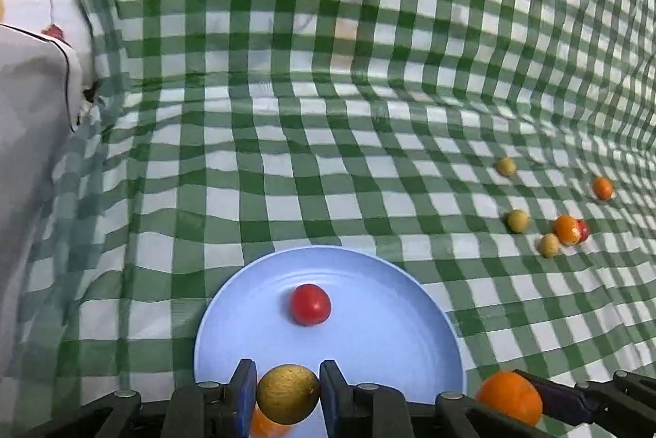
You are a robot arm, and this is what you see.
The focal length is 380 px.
A person stands opposite the camera, facing it. Is 'reach left from the yellow-brown round fruit at pixel (287, 388)' the right advice for getting the small yellow-brown fruit at pixel (548, 246)?

yes

In a photo editor, should I drag the yellow-brown round fruit at pixel (287, 388) right or left to bring it horizontally closer to the small yellow-brown fruit at pixel (548, 246)?

right

To put the yellow fruit at pixel (505, 165) dead centre, is aiming the camera a bit more to the right the correct fix?

yes

By the rule that equal-sized things look smaller with distance, which of two equal-sized objects at these positions would seem largest, the yellow-brown round fruit at pixel (287, 388) or the small yellow-brown fruit at pixel (548, 246)?

the yellow-brown round fruit

Relative to the yellow fruit at pixel (505, 165), is the camera's pointing error a leftward one?

yes

